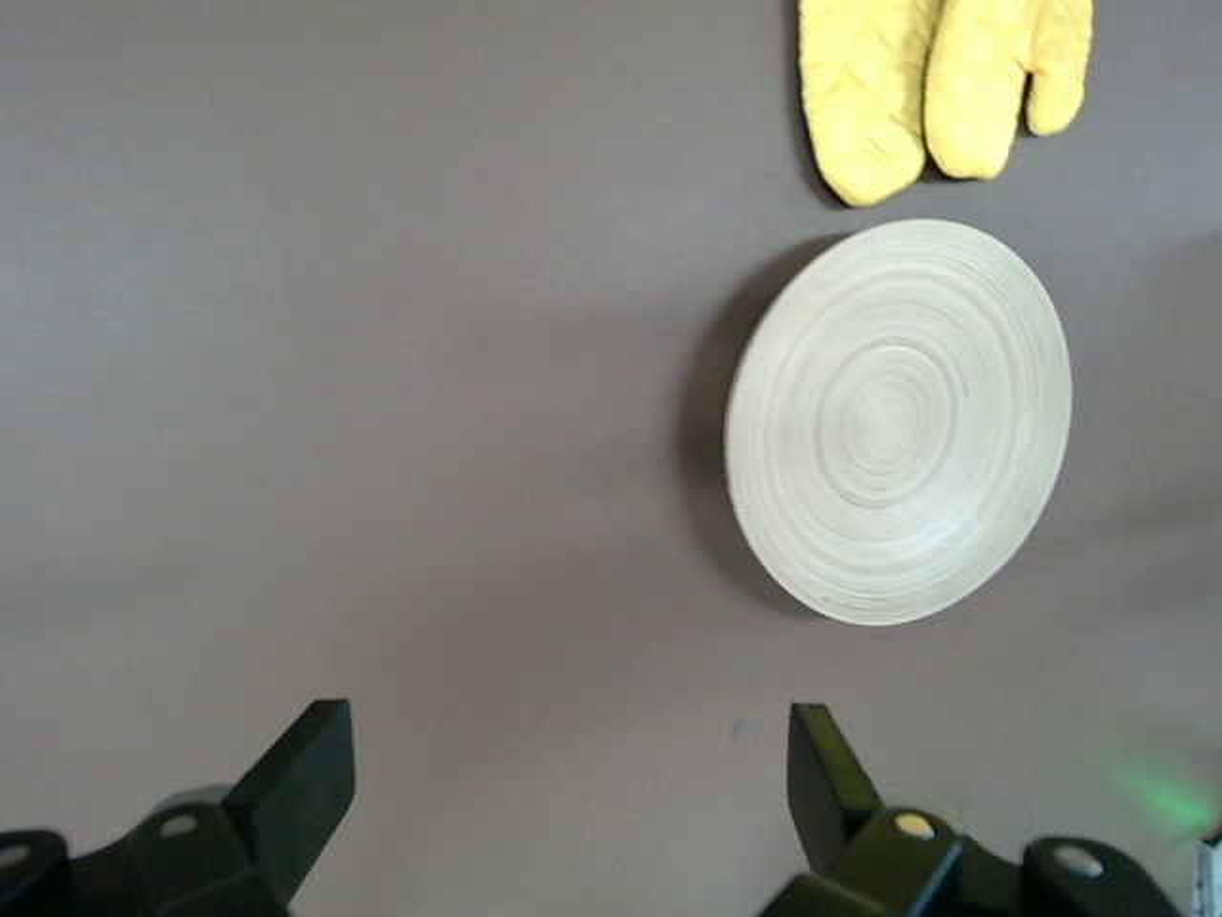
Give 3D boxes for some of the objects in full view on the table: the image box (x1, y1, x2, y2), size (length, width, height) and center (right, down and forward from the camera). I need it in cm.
1. white round plate: [726, 220, 1071, 625], [28.8, 28.3, 4.6], [21.2, -2.3, 55.7] cm

